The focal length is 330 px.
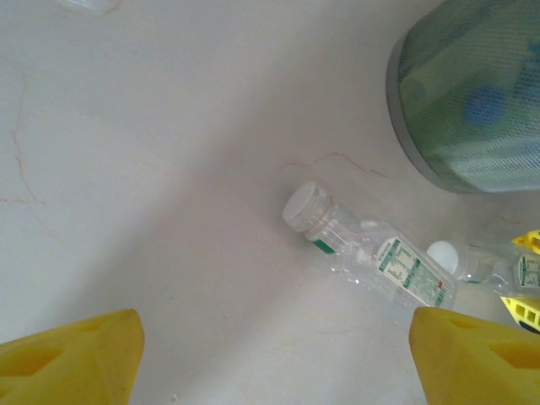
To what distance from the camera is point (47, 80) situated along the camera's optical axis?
0.229m

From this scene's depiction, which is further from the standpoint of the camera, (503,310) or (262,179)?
(503,310)

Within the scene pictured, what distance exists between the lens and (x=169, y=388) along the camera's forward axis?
0.240 m

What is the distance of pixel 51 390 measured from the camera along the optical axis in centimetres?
5.9

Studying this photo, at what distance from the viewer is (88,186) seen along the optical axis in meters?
0.233

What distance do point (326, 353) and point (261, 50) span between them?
279 mm

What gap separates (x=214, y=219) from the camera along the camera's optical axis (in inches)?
10.50

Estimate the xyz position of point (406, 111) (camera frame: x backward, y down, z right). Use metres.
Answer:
(-0.344, -0.094, 0.141)

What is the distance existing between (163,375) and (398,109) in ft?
1.082

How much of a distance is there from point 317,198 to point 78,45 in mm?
210

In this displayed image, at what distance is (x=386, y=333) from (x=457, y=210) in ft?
0.559

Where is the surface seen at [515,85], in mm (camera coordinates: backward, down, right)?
(-260, -92, 194)

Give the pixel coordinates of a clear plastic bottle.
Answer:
(363,248)

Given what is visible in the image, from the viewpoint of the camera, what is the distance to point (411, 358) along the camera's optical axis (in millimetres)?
333

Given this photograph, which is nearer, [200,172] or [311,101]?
[200,172]

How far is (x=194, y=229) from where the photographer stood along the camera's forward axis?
0.260 meters

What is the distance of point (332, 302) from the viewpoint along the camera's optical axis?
0.994 feet

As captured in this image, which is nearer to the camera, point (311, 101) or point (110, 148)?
point (110, 148)
